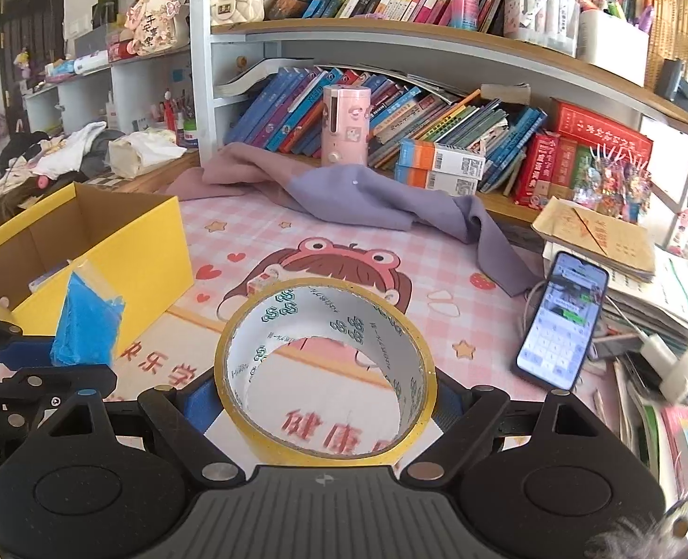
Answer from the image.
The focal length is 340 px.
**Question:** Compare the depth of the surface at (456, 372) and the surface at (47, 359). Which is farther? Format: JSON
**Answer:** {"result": "surface at (456, 372)"}

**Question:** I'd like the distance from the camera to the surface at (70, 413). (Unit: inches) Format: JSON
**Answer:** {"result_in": 2.4}

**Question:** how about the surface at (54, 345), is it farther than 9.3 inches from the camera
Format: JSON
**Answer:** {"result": false}

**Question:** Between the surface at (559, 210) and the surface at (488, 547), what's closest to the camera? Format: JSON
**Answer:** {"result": "surface at (488, 547)"}

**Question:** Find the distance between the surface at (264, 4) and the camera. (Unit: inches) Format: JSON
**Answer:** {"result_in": 20.4}

